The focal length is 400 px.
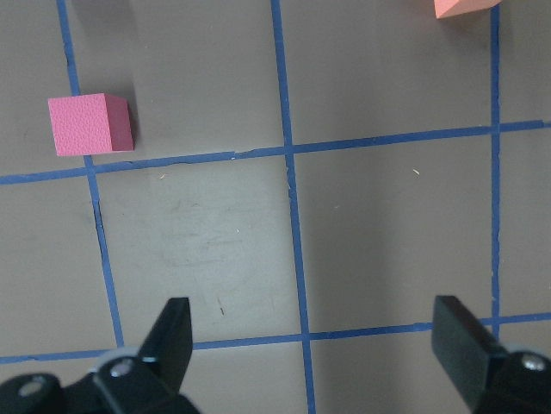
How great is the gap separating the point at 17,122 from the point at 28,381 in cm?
47.9

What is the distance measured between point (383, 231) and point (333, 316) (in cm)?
12.5

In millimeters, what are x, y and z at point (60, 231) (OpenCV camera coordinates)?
(-274, 32, 496)

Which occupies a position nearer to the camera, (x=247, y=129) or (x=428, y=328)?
(x=247, y=129)

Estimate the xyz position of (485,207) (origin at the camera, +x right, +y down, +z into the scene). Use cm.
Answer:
(24.1, 0.2, 47.9)

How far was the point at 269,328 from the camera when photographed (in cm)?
51.2

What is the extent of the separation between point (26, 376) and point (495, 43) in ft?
1.678

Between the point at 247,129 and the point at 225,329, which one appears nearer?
the point at 247,129

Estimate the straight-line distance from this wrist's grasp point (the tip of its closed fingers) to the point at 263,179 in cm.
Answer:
32.9

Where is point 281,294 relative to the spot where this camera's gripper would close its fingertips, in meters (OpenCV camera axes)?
(-0.012, 0.072, 0.345)

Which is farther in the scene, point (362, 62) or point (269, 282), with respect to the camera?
point (269, 282)

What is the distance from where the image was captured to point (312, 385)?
0.525 meters

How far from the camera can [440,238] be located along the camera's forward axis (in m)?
0.487

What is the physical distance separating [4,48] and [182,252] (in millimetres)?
310

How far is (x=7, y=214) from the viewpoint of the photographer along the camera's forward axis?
0.493 m

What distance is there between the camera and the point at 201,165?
478 mm

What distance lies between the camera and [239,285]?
19.82 inches

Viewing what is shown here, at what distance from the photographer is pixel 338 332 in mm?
511

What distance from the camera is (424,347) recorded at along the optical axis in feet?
1.679

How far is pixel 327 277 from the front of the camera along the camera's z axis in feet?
1.637

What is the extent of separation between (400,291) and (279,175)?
0.681 feet

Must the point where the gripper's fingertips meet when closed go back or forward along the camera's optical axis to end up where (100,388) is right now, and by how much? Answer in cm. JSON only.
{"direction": "back", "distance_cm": 6.8}

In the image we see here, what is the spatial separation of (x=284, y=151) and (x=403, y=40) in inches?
7.09

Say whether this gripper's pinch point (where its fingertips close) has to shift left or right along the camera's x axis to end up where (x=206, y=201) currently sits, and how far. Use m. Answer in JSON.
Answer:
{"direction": "left", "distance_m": 0.104}

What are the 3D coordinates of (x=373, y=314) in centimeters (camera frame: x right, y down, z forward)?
(11.4, 13.6, 50.6)
